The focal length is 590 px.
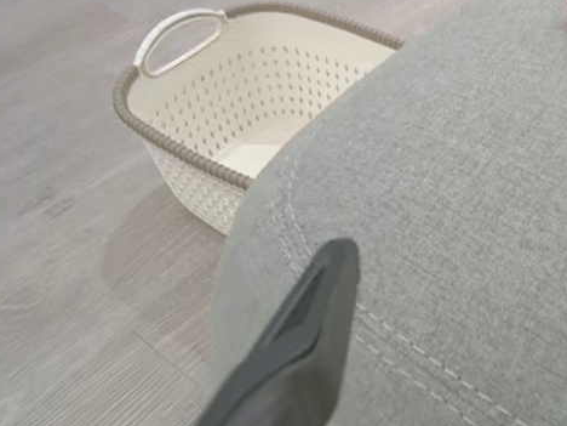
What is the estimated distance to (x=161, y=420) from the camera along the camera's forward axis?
0.546 meters

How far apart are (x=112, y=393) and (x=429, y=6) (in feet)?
2.342

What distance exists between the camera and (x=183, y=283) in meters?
0.642

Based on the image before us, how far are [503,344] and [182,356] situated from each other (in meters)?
0.455

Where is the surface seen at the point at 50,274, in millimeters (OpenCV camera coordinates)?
(-219, 60, 673)

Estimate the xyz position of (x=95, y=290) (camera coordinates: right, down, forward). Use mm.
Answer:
(-174, 75, 653)

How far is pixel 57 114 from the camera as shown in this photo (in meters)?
0.840

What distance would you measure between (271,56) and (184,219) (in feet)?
0.673

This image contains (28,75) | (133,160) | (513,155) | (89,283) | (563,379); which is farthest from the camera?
(28,75)

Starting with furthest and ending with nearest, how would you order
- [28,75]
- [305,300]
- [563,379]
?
[28,75]
[563,379]
[305,300]

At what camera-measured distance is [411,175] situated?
8.27 inches

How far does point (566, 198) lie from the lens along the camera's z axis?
0.182 metres

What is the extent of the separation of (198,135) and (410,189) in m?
0.523

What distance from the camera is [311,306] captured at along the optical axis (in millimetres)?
91

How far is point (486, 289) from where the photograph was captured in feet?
0.574

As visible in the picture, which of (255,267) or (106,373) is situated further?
(106,373)

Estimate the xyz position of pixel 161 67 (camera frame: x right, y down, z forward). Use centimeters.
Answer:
(-11.4, -14.4, 64.3)

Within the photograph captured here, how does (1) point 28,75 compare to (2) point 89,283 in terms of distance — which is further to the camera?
(1) point 28,75

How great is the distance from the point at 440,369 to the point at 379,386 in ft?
0.067

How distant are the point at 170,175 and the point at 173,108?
10.6 centimetres

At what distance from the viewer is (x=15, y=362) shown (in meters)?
0.611

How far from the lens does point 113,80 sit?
87.7 centimetres

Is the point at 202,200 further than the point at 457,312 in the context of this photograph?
Yes
